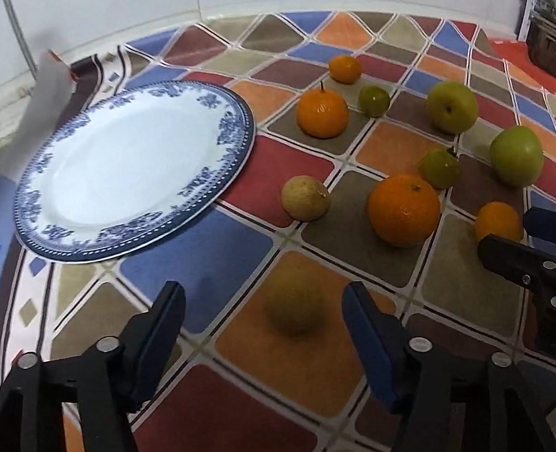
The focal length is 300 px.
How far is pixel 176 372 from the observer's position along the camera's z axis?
12.5 cm

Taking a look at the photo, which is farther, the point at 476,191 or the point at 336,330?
the point at 476,191

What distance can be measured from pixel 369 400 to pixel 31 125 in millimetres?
380

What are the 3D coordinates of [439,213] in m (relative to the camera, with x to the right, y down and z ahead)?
(0.090, -0.006, 0.148)

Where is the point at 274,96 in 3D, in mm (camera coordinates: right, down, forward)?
(-2, -124, 267)

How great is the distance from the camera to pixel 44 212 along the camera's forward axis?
178 mm

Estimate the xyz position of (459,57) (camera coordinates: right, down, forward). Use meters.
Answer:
(0.300, -0.265, 0.360)

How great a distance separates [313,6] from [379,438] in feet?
1.60

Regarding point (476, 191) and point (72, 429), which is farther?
point (476, 191)

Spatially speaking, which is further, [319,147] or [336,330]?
[319,147]

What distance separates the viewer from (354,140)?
0.22 metres

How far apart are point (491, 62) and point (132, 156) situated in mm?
569

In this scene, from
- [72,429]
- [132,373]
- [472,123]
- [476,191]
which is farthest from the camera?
[472,123]

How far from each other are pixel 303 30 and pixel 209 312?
391mm

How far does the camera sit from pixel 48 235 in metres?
0.16

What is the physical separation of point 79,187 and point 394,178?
22.6cm

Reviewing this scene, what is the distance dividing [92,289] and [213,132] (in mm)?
147

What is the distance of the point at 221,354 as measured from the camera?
0.430ft

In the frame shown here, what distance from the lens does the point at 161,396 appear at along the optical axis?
11.7 centimetres

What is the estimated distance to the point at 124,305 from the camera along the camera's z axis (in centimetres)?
14.5

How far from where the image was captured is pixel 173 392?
119 millimetres

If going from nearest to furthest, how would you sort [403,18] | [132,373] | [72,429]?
[132,373]
[72,429]
[403,18]

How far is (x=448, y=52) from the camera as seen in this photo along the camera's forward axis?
37.2 centimetres
